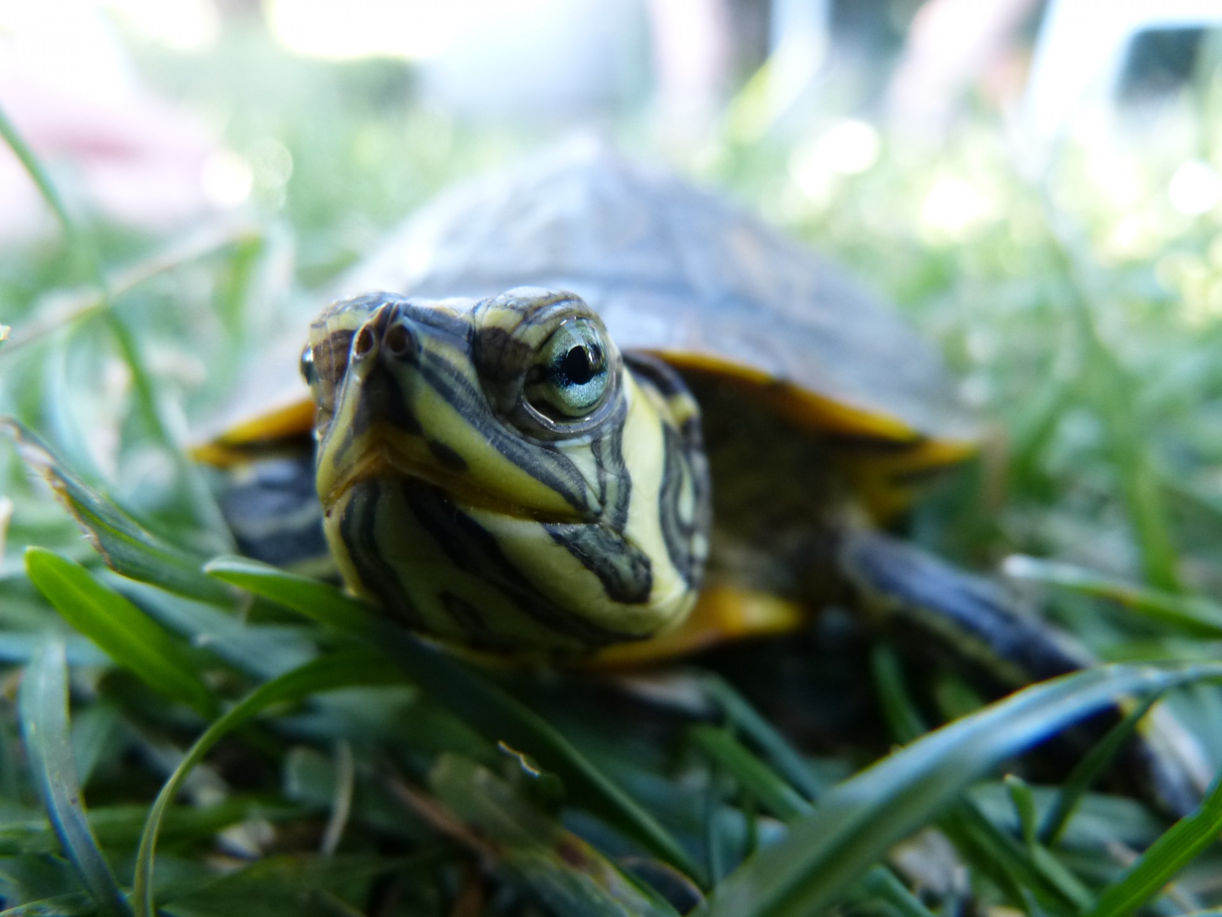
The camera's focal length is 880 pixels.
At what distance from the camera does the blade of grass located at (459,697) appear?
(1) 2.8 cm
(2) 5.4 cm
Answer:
(2) 5.4 cm
